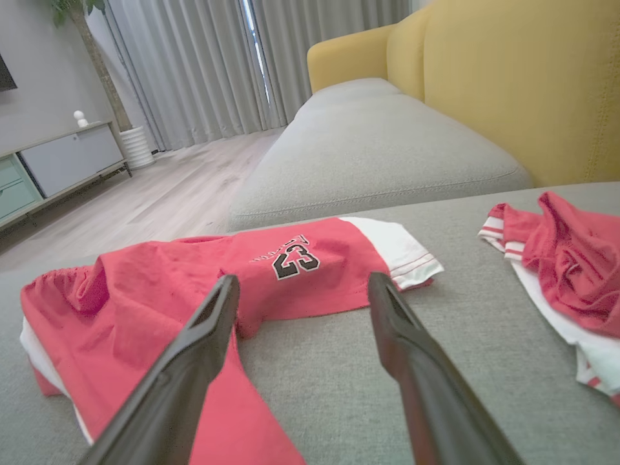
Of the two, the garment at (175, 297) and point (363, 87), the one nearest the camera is the garment at (175, 297).
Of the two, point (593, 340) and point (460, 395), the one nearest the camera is point (460, 395).
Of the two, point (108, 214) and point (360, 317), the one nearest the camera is point (360, 317).
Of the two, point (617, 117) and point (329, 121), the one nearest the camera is point (617, 117).
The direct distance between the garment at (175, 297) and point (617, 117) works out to 58.0 cm.
